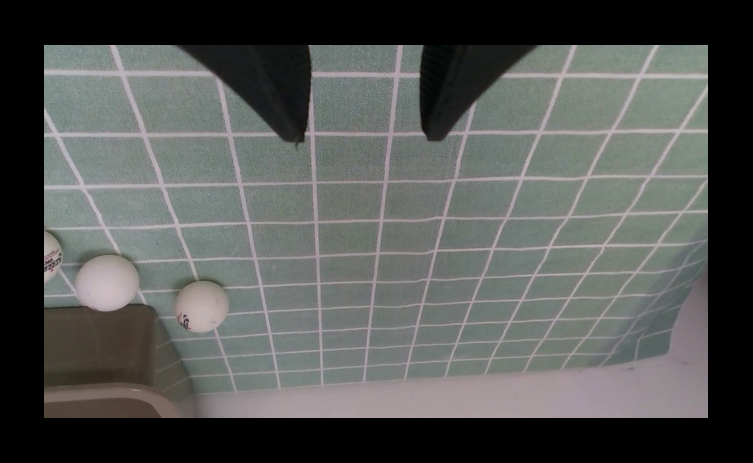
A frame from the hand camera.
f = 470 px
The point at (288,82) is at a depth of 9.5 cm.
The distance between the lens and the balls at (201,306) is 36.2 cm.
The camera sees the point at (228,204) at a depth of 32.7 cm.
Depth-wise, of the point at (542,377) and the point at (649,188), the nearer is the point at (649,188).
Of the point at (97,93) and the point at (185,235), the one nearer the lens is the point at (97,93).
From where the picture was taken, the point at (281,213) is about 33.8 cm away.
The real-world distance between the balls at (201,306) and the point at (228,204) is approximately 8.9 cm.
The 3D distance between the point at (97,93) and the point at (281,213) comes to 13.2 cm.
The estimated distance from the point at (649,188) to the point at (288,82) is 33.7 cm.
